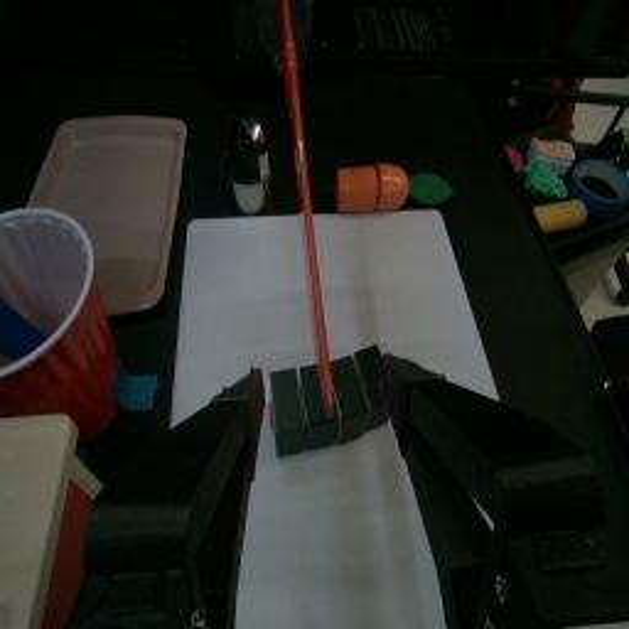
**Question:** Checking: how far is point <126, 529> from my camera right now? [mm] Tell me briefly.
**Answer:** From the viewpoint of this photo, point <126, 529> is 70 mm away.

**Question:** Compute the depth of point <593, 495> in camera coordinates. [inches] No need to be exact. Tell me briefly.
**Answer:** The distance from the camera to point <593, 495> is 3 in.

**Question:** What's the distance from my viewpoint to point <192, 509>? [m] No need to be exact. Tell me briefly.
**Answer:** Point <192, 509> is at a depth of 0.07 m.

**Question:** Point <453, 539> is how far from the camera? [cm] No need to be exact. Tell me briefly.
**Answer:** Point <453, 539> lies at roughly 10 cm from the camera.

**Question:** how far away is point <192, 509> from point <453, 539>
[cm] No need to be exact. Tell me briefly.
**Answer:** The estimated distance from point <192, 509> to point <453, 539> is 7 cm.

